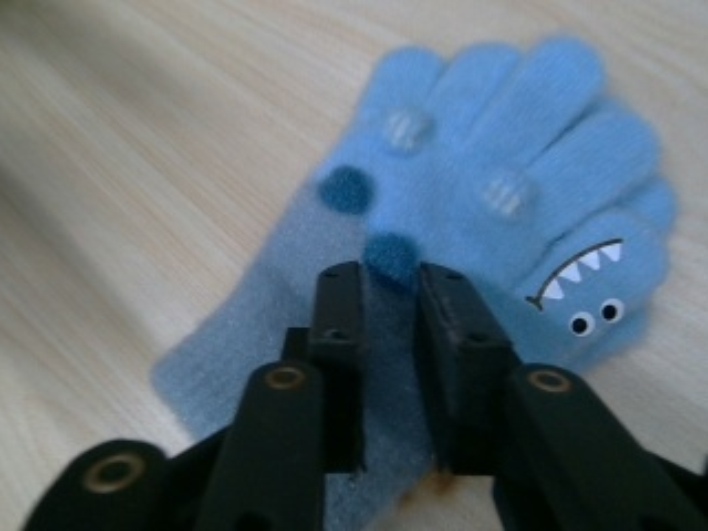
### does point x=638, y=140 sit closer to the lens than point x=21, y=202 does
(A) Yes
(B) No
A

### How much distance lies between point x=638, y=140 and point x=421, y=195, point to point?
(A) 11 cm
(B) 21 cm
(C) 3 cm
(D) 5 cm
D

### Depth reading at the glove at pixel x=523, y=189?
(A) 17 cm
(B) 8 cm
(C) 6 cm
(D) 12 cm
D

